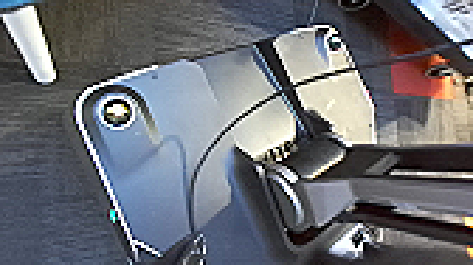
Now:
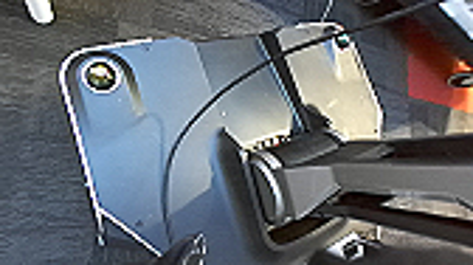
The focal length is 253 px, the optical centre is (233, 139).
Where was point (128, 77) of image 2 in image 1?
[142, 108]
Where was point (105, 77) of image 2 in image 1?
[121, 113]
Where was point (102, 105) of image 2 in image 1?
[121, 141]
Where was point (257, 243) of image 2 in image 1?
[280, 249]
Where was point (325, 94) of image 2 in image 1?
[323, 97]
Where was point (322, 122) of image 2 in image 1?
[325, 128]
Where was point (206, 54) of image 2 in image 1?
[211, 72]
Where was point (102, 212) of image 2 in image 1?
[136, 243]
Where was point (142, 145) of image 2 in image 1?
[164, 173]
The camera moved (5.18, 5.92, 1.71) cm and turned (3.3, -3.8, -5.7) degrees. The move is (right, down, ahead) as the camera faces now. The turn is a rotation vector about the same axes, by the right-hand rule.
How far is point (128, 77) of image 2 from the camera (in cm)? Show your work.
Same point in image 1: (142, 108)
Lens distortion: small
Without the rotation = (142, 108) rotated by (-3.3, 3.8, 5.7) degrees = (164, 115)
Shift in y = 115 − 77 = 38 px
Pixels from centre = 115 − 139 = -24 px
Depth = (focal length × move down − pixels from centre × move ahead) / shift = (253 × 5.92 − (-24) × 1.71) / 38 = (1497.76 − (-41.04)) / 38 = 1538.8 / 38 = 40.5 cm
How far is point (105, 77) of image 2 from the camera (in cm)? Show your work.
Same point in image 1: (121, 113)
Lens distortion: small
Without the rotation = (121, 113) rotated by (-3.3, 3.8, 5.7) degrees = (143, 118)
Shift in y = 118 − 77 = 41 px
Pixels from centre = 118 − 139 = -21 px
Depth = (focal length × move down − pixels from centre × move ahead) / shift = (253 × 5.92 − (-21) × 1.71) / 41 = (1497.76 − (-35.91)) / 41 = 1533.67 / 41 = 37.4 cm
